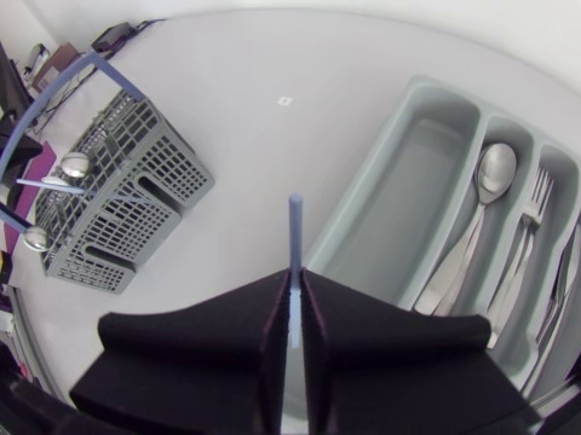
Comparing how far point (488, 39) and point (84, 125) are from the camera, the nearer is point (488, 39).
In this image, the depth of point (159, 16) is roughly 68.9cm.
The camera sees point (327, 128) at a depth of 31.9cm.
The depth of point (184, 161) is 27.8cm.
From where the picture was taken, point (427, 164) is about 26.4cm away.
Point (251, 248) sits 28.8cm from the camera.
